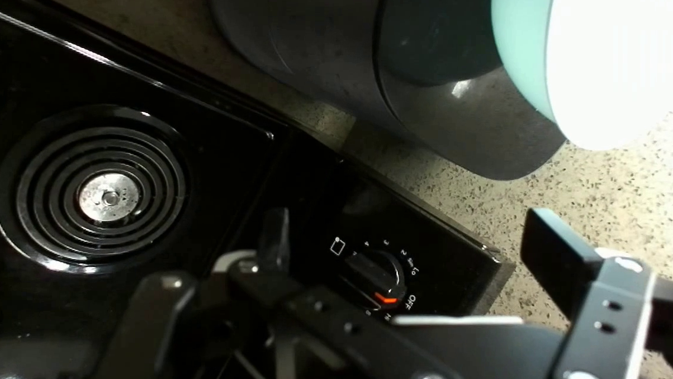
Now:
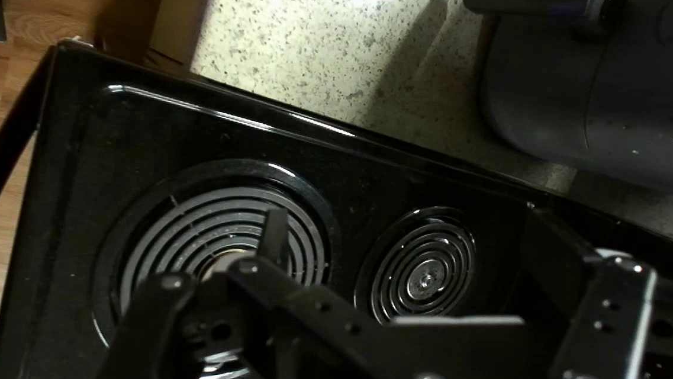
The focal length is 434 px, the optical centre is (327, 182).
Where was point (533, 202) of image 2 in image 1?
[273, 133]
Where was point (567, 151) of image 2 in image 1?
[271, 61]
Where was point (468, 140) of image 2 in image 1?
[205, 48]
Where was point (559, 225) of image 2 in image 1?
on the gripper
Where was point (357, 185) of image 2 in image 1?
out of view
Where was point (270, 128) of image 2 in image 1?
out of view
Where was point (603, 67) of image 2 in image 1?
out of view
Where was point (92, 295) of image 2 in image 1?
out of view
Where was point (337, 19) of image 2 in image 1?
out of view
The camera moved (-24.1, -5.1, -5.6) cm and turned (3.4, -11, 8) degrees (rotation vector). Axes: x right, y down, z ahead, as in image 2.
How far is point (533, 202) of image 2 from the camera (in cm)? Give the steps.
In image 1: (273, 133)
Lens distortion: small
With the camera's turn undone = (273, 133) rotated by (-3.4, 11, -8) degrees = (352, 161)
Disparity in x = 352 - 533 = -181 px
Pixels from centre = 352 - 327 = 25 px
Depth = (focal length * move right - pixels from centre * move ahead) / disparity = (434 * (-24.1) - 25 * (-5.6)) / (-181) = (-10459.4 - (-140)) / (-181) = -10319.4 / (-181) = 57.0 cm
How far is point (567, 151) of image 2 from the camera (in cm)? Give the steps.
In image 1: (271, 61)
Lens distortion: small
With the camera's turn undone = (271, 61) rotated by (-3.4, 11, -8) degrees = (340, 92)
Disparity in x = 340 - 567 = -227 px
Pixels from centre = 340 - 327 = 13 px
Depth = (focal length * move right - pixels from centre * move ahead) / disparity = (434 * (-24.1) - 13 * (-5.6)) / (-227) = (-10459.4 - (-72.8)) / (-227) = -10386.6 / (-227) = 45.8 cm
